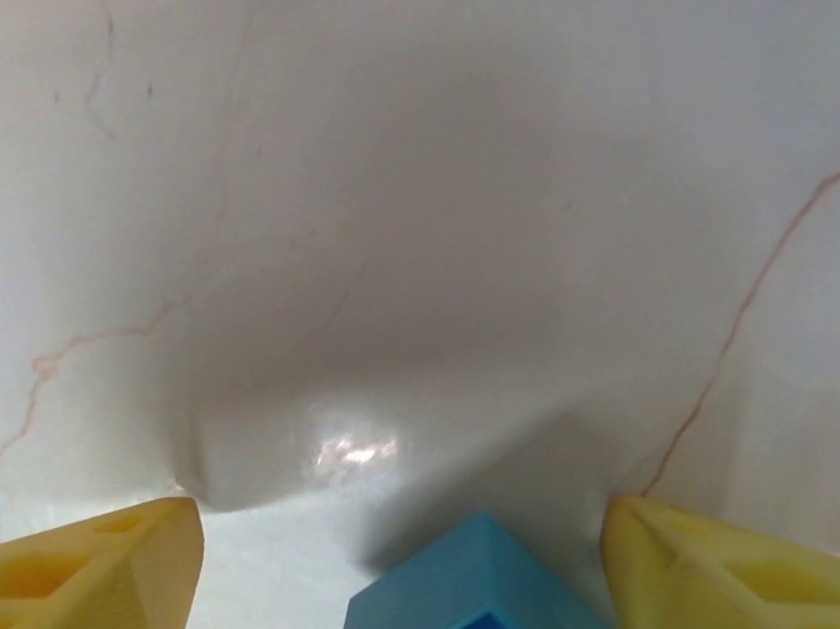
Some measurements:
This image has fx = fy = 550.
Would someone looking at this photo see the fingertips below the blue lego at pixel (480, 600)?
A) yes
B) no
B) no

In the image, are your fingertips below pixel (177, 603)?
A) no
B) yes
A) no

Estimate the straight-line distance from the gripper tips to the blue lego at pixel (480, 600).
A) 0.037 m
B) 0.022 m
B) 0.022 m

